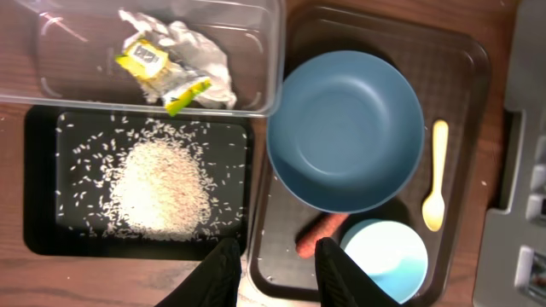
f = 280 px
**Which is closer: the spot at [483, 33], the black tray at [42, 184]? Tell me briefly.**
I'd say the black tray at [42, 184].

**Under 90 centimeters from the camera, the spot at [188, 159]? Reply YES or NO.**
YES

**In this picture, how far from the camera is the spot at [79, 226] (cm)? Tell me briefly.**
Around 37.2 centimeters.

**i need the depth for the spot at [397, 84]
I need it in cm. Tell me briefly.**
Around 36.0 centimeters.

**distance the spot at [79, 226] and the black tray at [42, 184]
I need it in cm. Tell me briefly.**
~7.1 centimeters

